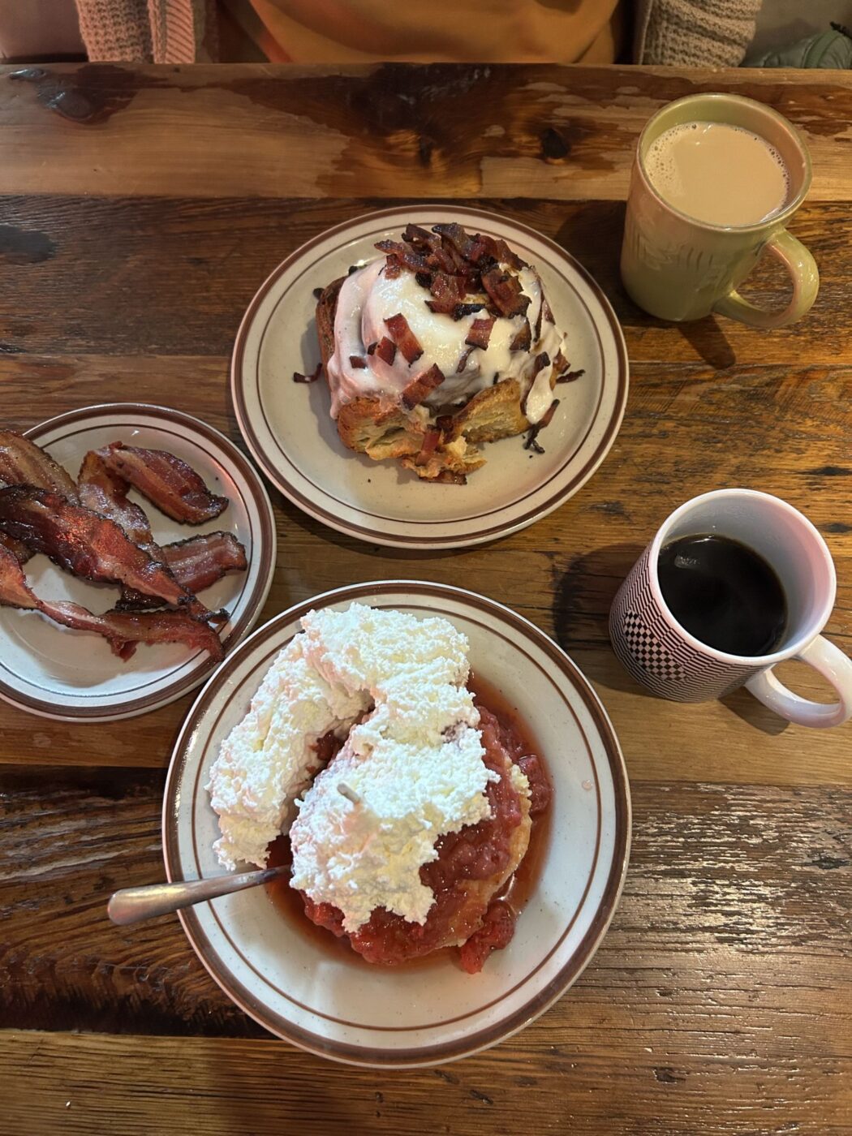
est. length of the cream cheese frosting (inches) = 4.6
measured distance the small white plate located at (439, 986) to the metal spoon located at (182, 894) (inches) = 4.9
width (the small white plate located at (439, 986)) (inches) = 8.6
farther from camera (the metal spoon vs the green ceramic mug located at (715, 251)) = green ceramic mug
